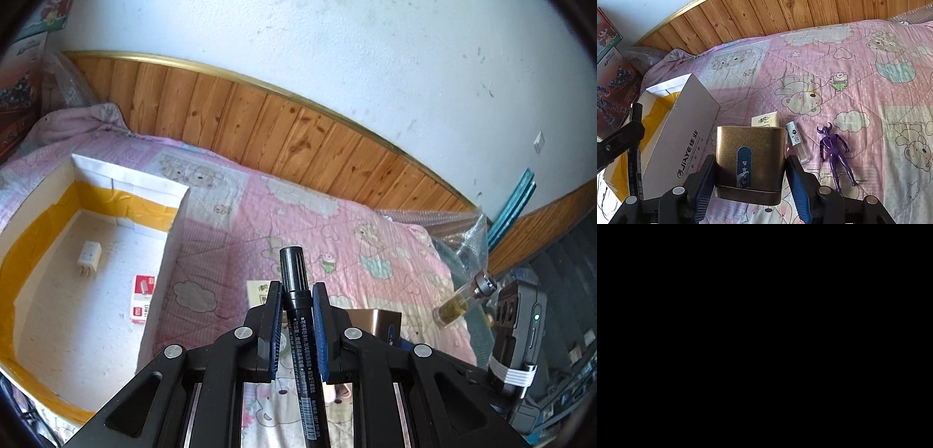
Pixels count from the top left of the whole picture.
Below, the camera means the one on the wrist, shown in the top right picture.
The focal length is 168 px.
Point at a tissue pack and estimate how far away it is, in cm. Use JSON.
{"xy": [766, 120], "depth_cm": 30.6}
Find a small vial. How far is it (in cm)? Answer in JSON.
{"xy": [796, 141], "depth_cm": 27.2}
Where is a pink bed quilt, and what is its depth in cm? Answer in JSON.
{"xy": [887, 94], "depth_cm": 24.4}
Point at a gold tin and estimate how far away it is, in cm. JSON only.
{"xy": [749, 162], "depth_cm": 10.0}
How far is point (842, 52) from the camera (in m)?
0.357
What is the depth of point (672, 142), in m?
0.279
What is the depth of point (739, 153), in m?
0.103
